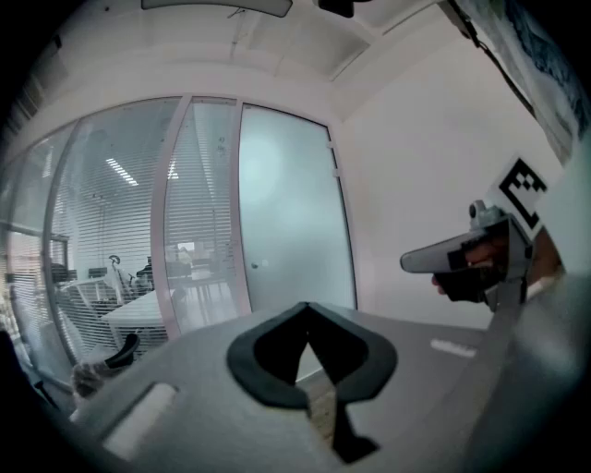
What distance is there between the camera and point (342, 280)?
1041 mm

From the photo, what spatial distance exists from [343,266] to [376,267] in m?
0.37

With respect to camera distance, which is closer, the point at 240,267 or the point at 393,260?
the point at 240,267

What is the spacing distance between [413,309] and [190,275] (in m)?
1.54

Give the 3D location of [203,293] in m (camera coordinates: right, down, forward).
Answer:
(-0.486, 0.306, 0.594)

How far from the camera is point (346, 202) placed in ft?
3.73

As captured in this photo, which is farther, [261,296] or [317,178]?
[317,178]

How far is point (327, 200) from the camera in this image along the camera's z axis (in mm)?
1084

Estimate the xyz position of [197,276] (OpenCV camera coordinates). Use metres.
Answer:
(-0.514, 0.219, 0.593)

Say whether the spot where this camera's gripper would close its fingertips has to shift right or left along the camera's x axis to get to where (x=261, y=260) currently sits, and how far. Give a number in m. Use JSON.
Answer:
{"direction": "left", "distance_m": 0.223}

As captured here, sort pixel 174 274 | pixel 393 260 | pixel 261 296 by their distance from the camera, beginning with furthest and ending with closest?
1. pixel 393 260
2. pixel 261 296
3. pixel 174 274

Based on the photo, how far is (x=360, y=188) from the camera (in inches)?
48.88

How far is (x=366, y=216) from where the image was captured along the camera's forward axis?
3.994 feet

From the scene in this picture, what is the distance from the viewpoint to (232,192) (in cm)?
73.4

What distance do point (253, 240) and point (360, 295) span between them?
0.97 m

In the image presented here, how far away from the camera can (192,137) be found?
638 mm

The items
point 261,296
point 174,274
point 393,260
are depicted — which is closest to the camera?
point 174,274

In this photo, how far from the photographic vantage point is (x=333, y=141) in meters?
1.21

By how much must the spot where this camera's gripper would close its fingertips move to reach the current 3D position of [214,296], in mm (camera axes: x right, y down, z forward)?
(-444, 272, 509)

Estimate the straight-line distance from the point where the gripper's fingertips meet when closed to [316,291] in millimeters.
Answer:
888

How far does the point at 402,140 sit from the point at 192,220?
154.6 cm

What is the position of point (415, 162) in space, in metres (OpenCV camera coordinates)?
(0.860, -0.529, 0.780)

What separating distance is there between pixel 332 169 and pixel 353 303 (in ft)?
3.92

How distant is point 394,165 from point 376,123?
0.48 meters

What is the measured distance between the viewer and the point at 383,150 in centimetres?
99.4

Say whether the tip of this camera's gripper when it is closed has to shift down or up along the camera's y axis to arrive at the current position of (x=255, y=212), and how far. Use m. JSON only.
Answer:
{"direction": "up", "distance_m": 0.182}

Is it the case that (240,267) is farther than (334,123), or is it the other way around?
(334,123)
